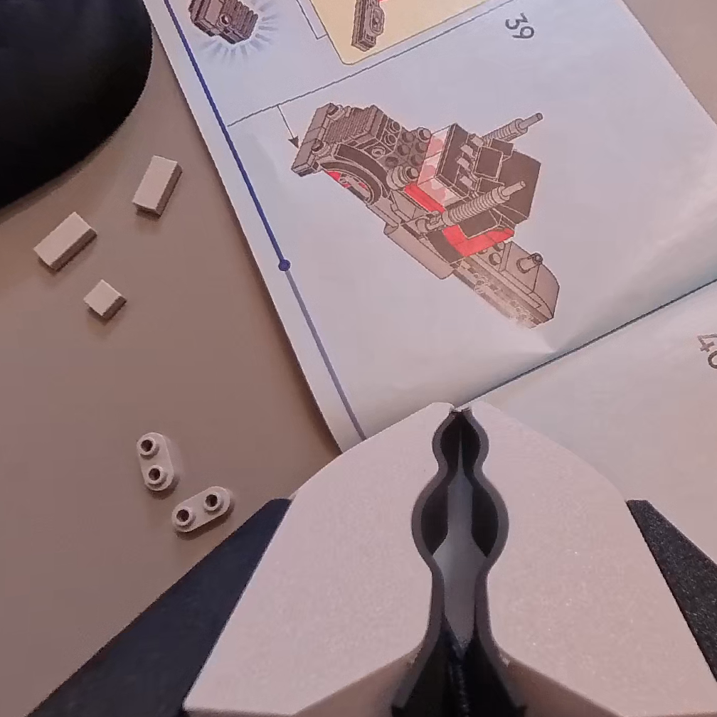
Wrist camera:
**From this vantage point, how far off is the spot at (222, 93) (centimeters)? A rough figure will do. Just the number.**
20

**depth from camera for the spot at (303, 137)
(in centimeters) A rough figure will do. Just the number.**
18

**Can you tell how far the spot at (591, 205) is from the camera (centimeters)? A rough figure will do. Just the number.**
15

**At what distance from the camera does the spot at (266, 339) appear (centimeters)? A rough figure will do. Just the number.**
17

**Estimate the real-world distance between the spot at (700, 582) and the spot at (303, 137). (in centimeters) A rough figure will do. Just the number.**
16

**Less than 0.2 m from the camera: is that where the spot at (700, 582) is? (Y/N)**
Y.

